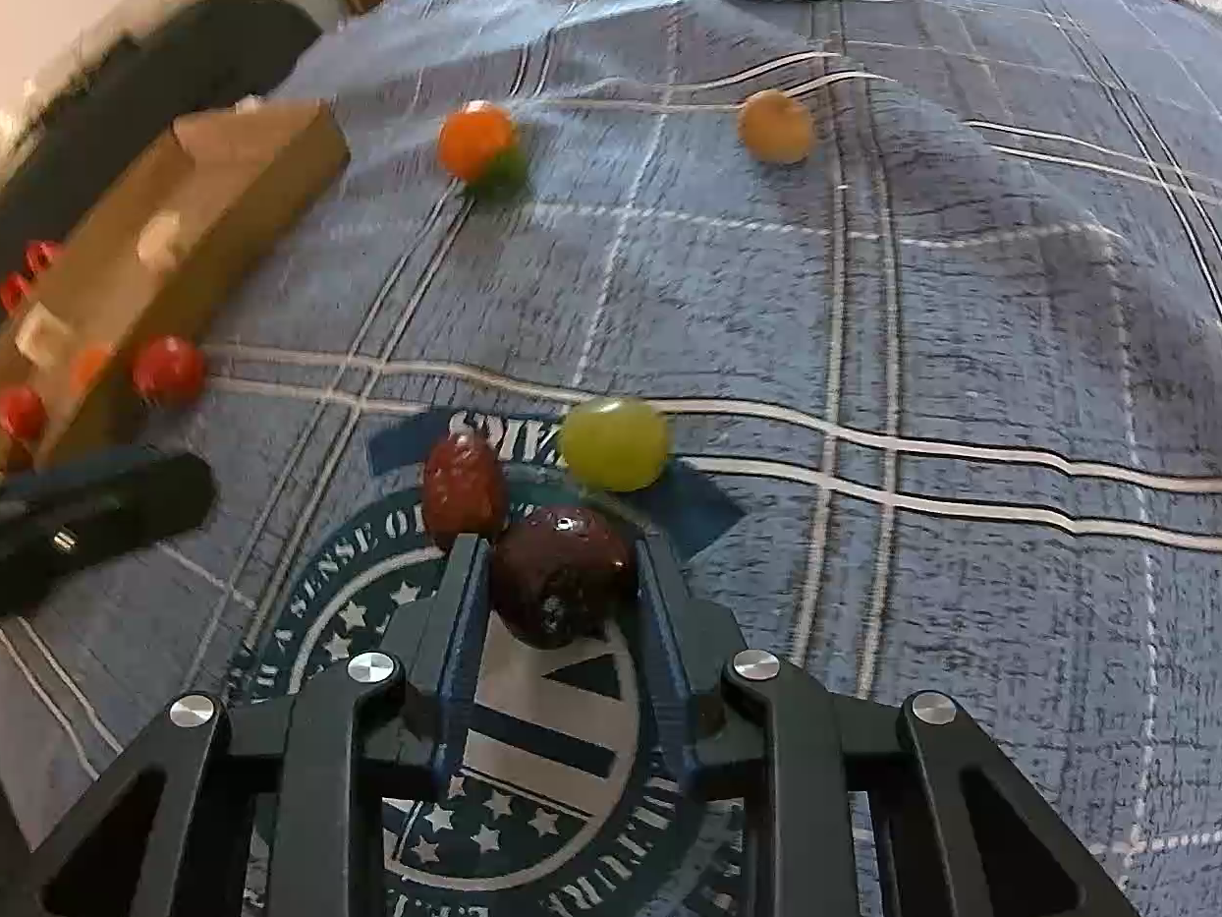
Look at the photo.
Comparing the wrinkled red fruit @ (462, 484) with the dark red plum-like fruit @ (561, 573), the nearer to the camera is the dark red plum-like fruit.
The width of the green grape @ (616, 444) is 0.026 meters.
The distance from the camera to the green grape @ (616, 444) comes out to 0.132 meters.
